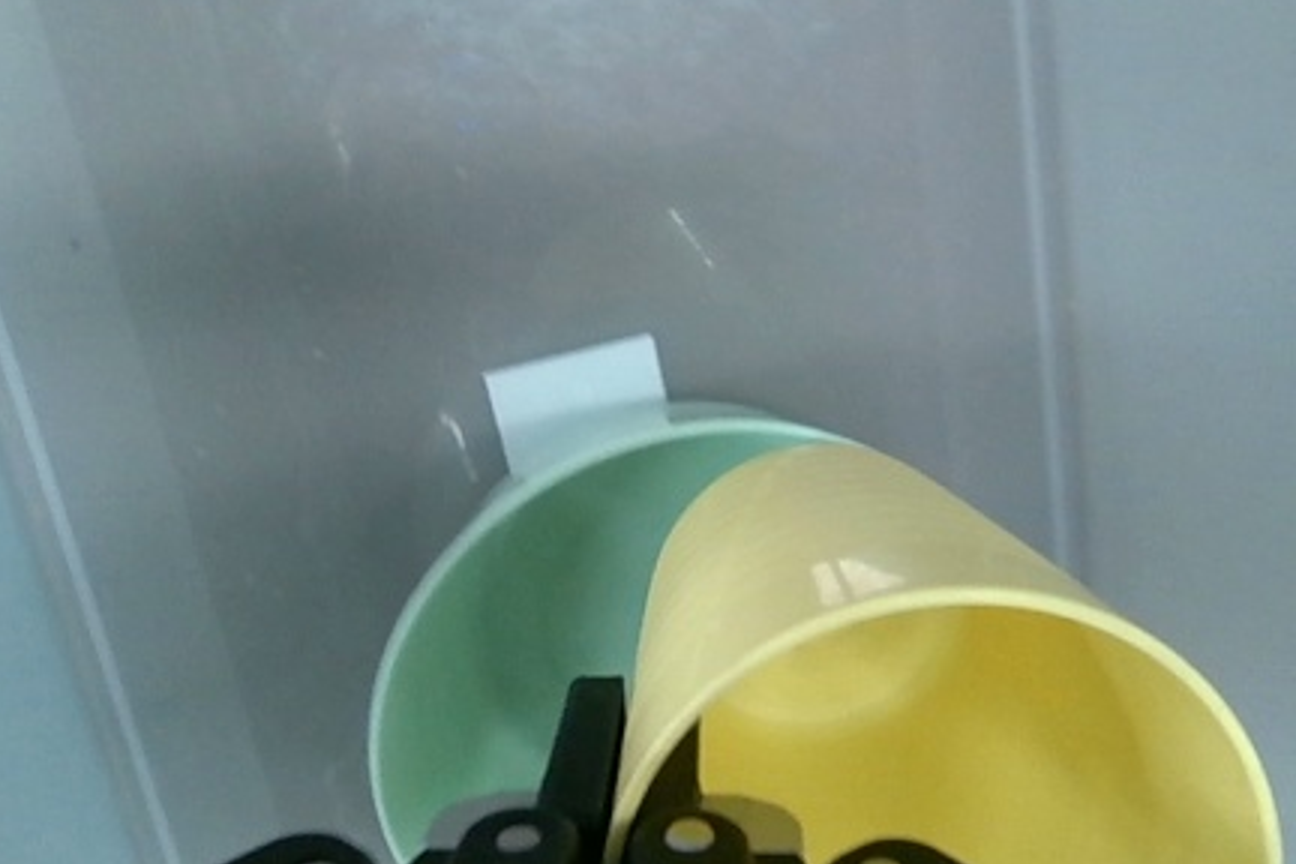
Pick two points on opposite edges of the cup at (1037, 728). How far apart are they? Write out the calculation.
Physical size ~ 7.9 cm
Endpoints: (642, 638), (1265, 780)
Size in pixels = sqrt((1265 - 642)**2 + (780 - 638)**2) = 639 px
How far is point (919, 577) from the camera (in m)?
0.134
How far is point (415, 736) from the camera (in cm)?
20.0
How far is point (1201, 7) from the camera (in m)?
0.245
